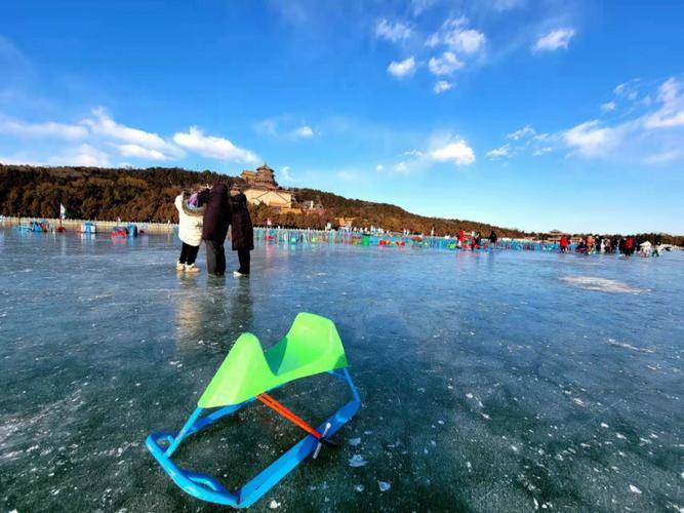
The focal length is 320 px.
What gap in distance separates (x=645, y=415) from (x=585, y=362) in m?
1.01

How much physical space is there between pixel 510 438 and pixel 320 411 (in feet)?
4.03

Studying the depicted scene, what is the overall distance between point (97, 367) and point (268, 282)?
14.8ft

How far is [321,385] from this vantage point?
2.62 meters

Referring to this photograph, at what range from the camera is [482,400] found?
2.45 m

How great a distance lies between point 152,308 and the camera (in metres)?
4.58

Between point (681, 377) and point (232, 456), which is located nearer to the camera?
point (232, 456)

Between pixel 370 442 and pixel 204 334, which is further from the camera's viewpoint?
pixel 204 334

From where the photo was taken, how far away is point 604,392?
2670 mm

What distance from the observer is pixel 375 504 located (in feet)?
4.83

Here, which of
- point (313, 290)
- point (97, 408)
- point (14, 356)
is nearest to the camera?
point (97, 408)

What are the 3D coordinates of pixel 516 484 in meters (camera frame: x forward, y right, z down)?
(1.63, 0.89, 1.17)

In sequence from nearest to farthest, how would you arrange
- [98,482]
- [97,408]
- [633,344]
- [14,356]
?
[98,482], [97,408], [14,356], [633,344]

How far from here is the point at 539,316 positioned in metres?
5.15

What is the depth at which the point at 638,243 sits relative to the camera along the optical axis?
46.7 m

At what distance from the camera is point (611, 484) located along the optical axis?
5.44 feet

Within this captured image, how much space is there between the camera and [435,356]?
10.7 feet

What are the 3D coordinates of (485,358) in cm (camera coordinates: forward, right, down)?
(329, 148, 105)

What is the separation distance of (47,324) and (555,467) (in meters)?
4.99

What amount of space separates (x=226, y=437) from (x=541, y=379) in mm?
2675

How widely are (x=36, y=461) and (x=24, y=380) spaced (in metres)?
1.14

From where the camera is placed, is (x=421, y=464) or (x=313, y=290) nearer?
(x=421, y=464)

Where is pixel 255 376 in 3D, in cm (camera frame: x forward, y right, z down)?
(153, -42, 58)
